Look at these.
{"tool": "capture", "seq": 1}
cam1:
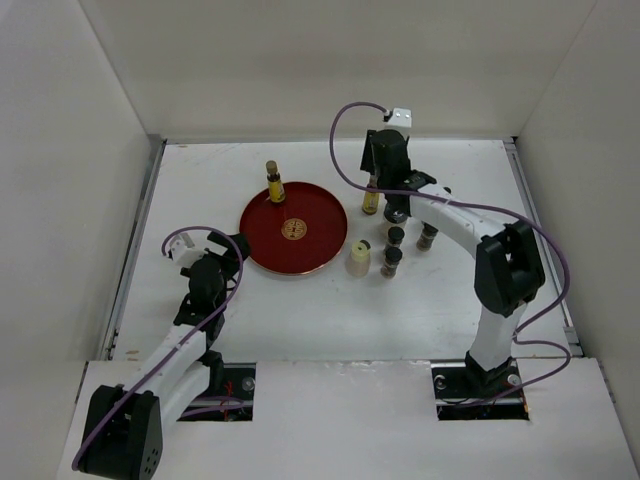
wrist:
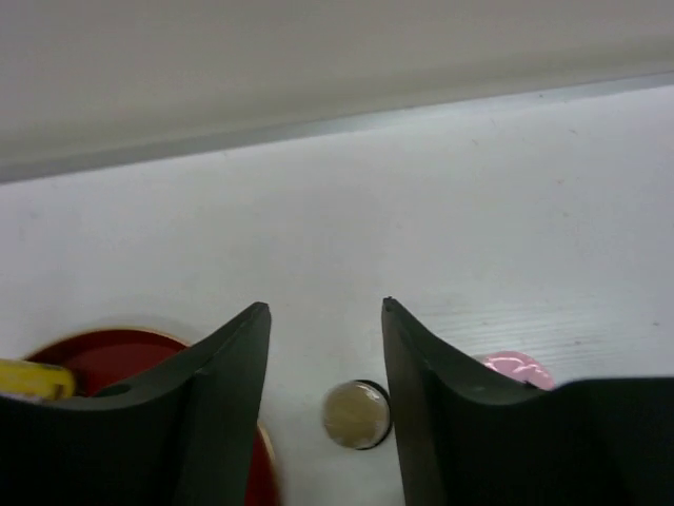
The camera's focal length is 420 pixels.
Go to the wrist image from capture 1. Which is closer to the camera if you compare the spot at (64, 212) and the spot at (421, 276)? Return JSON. {"answer": "spot at (421, 276)"}
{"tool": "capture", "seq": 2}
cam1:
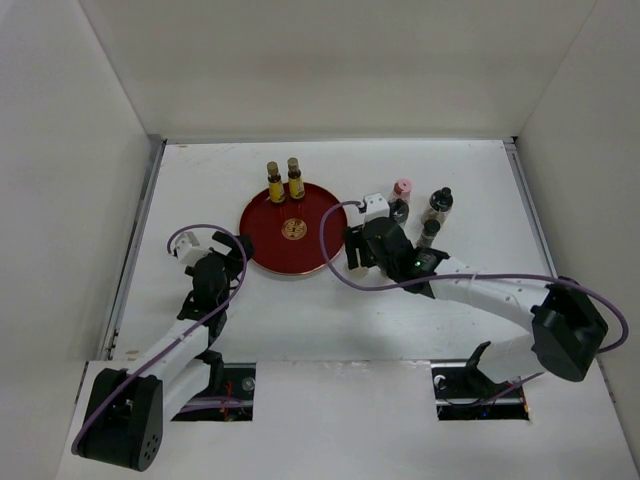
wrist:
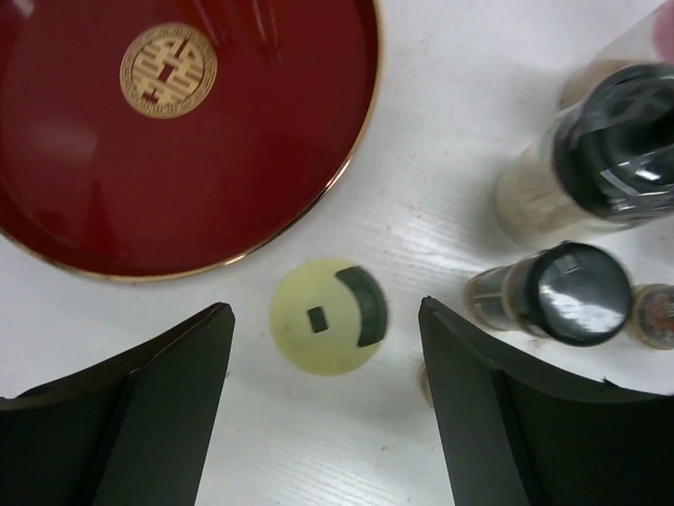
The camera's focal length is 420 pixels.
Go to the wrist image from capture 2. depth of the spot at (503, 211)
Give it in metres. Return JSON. {"answer_m": 0.256}
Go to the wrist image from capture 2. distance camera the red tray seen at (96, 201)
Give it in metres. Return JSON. {"answer_m": 0.281}
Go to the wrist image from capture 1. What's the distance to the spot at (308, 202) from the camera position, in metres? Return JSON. {"answer_m": 0.393}
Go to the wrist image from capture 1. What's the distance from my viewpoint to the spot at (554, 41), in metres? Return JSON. {"answer_m": 0.351}
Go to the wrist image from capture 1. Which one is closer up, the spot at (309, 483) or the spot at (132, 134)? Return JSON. {"answer": "spot at (309, 483)"}
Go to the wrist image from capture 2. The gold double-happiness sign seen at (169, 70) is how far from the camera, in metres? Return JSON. {"answer_m": 0.290}
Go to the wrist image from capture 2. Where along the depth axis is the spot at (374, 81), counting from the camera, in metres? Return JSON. {"answer_m": 0.259}
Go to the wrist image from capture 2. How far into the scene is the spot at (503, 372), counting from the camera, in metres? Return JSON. {"answer_m": 0.081}
